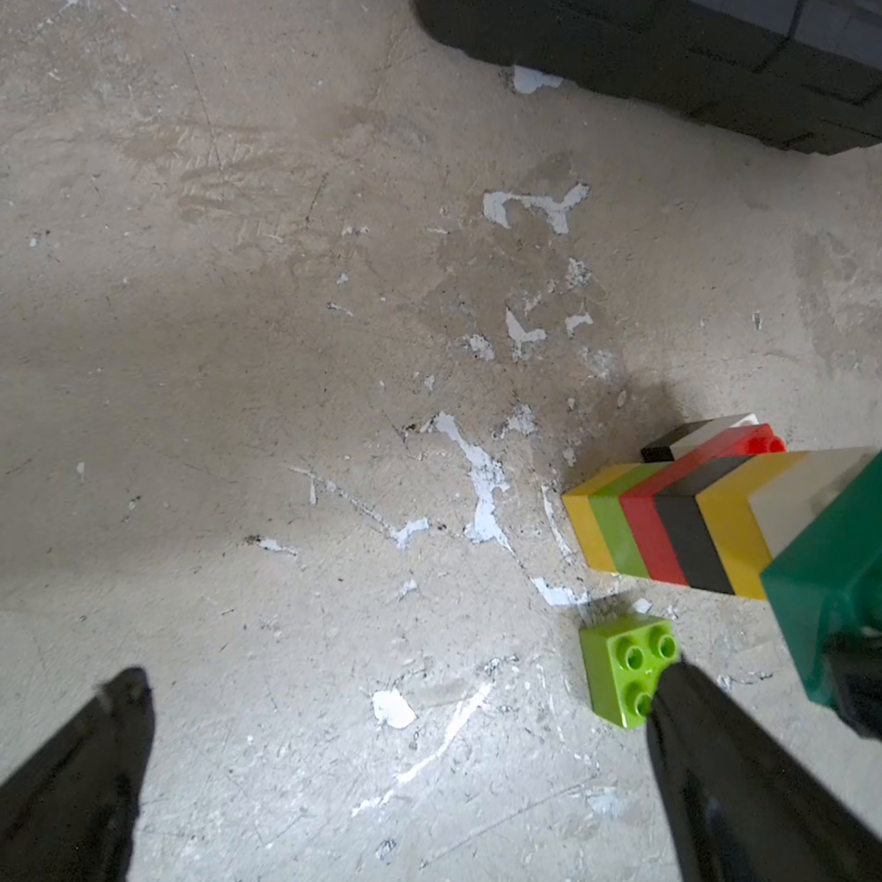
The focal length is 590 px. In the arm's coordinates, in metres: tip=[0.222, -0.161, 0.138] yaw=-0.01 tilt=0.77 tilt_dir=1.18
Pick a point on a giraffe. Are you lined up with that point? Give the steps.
Giraffe: pixel (703, 529)
Spot straight below the gripper: (297, 601)
Gap right in the picture ~ 0.115 m
Gap up in the picture ~ 0.023 m
Picture right, in the arm's axes = (cos(yaw), sin(yaw)) = (cos(-0.01), sin(-0.01)) = (1.000, -0.010)
Picture up, in the arm's axes = (-sin(yaw), cos(yaw)) = (0.010, 1.000)
Move = gap right * picture right + gap up * picture up = 0.115 * (1.000, -0.010) + 0.023 * (0.010, 1.000) = (0.115, 0.022) m
Target = tip + move = (0.222, -0.161) + (0.115, 0.022) = (0.337, -0.139) m
Distance to move = sqrt(0.115**2 + 0.022**2) = 0.117 m
Lined up (within 0.02 m)? 0.117 >= 0.02, so no
